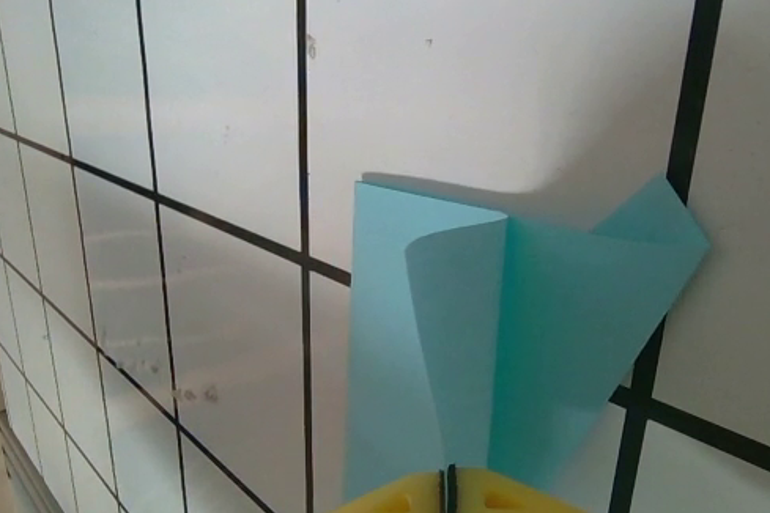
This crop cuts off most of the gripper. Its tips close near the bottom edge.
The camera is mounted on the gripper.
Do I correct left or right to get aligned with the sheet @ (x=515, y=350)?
Right.
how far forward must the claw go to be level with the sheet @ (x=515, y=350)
Approximately 3.4 cm.
